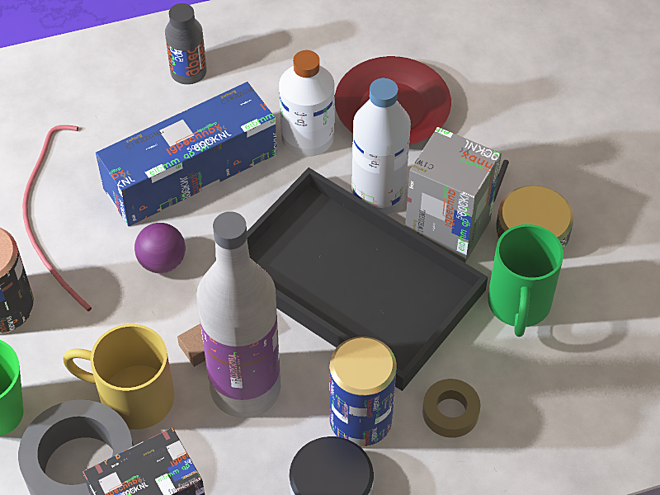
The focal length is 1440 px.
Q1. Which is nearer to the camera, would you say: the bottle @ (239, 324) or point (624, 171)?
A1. the bottle @ (239, 324)

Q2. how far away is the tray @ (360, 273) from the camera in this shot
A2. 162 cm

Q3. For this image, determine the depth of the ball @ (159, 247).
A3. 158 cm

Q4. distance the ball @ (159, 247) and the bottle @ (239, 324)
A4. 25 cm

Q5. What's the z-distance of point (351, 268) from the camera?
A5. 162 cm

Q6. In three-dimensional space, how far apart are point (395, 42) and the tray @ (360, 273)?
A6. 35 cm

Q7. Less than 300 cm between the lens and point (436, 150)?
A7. yes

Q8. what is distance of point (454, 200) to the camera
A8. 154 cm

